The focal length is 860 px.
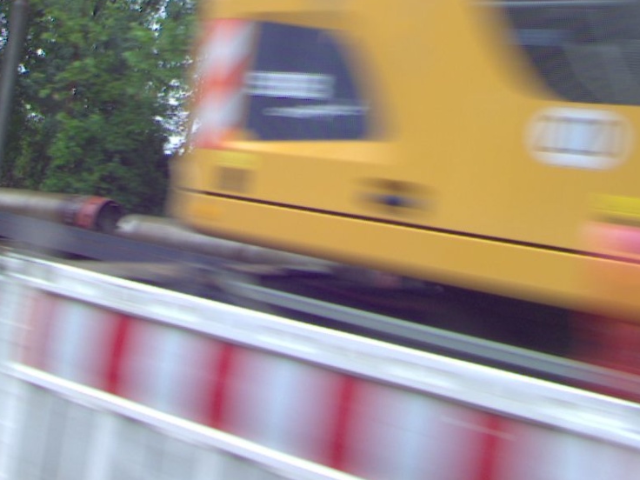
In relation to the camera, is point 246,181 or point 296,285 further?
point 296,285

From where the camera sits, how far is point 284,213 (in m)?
3.51

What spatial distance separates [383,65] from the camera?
10.8ft

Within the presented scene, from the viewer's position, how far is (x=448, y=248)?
310 centimetres

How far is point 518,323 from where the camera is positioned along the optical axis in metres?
3.73

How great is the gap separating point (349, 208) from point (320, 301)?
919 mm

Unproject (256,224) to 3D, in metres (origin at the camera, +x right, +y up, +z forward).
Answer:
(-0.26, 0.06, 3.58)

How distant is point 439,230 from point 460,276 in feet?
0.61

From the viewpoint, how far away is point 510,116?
9.86 feet

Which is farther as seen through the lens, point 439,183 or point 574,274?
point 439,183

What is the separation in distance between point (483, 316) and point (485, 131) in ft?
2.76

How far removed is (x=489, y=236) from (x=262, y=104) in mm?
1131

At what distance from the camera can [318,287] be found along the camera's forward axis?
15.4 feet

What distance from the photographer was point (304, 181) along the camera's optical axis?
136 inches

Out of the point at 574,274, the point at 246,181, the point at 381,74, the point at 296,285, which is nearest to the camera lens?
the point at 574,274

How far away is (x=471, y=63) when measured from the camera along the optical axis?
10.1 ft

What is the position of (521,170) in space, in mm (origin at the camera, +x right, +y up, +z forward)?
(673, 229, 2978)

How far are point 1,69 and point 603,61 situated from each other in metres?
16.8

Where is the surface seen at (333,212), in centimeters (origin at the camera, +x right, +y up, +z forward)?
(5, 10, 340)

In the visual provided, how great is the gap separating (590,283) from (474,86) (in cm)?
76

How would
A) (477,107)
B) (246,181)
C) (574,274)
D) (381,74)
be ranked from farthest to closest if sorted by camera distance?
(246,181) > (381,74) > (477,107) > (574,274)

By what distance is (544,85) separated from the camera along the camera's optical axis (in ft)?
10.1

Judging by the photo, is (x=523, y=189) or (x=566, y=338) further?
(x=566, y=338)
